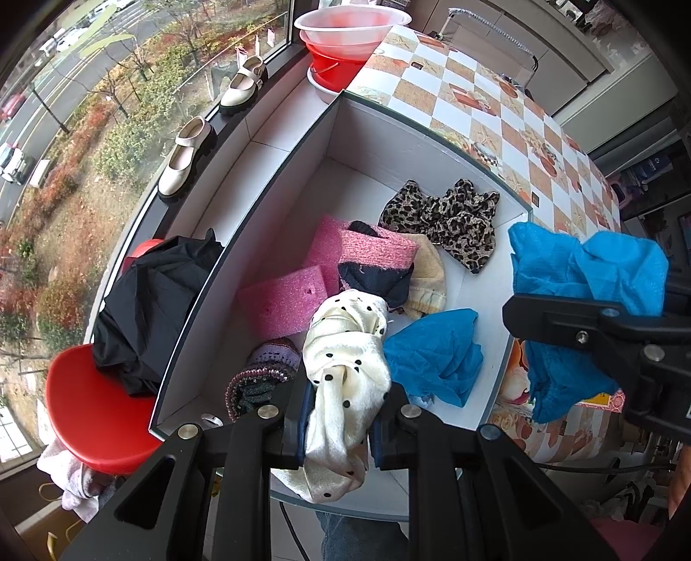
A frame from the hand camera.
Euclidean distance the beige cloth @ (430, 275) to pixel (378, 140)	5.3 in.
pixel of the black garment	(147, 310)
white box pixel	(432, 143)
